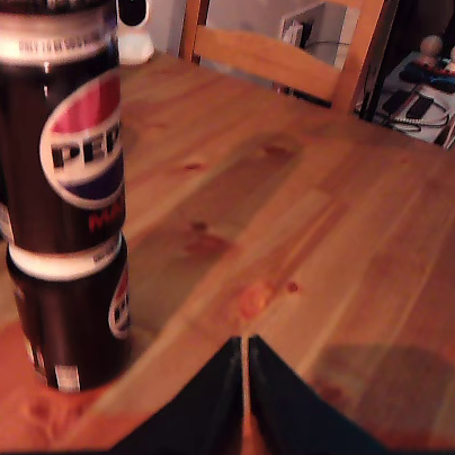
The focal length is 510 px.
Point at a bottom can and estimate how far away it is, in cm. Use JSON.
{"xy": [70, 300], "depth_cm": 27.1}
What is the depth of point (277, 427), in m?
0.09
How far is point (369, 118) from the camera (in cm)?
146.6
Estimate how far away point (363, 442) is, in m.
0.08
